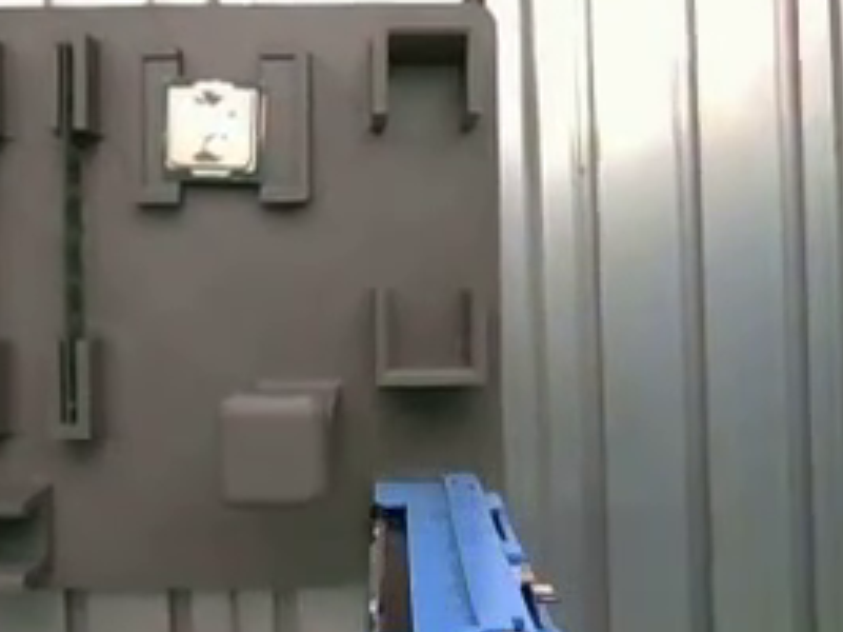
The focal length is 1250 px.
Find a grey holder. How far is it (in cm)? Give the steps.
Position in the image: (222, 276)
Opposite edges: (224, 7), (224, 586)
Size in pixels = 586 - 7 = 579 px
Real size ~ 21.6 cm
Depth = focal length * real size / size in pixels = 1250 * 21.6 / 579 = 46.6 cm
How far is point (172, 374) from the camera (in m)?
0.466
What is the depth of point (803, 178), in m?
0.477
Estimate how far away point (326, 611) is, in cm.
47.5
